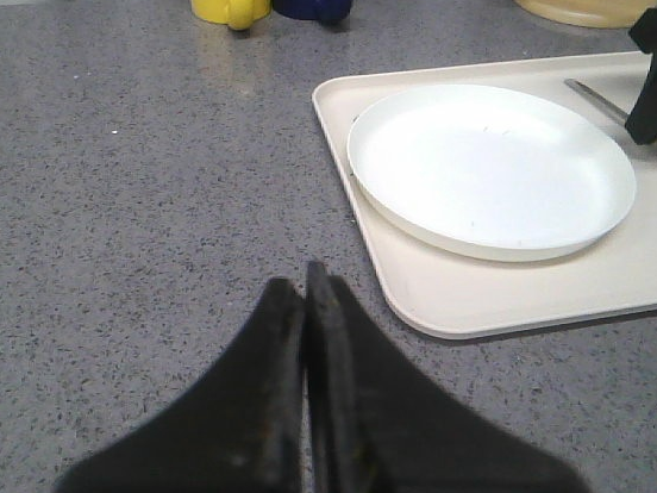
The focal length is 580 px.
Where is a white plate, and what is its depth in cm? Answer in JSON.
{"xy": [488, 173], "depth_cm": 40.3}
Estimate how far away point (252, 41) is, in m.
0.58
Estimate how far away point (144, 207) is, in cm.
37.9
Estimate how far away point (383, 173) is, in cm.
40.4
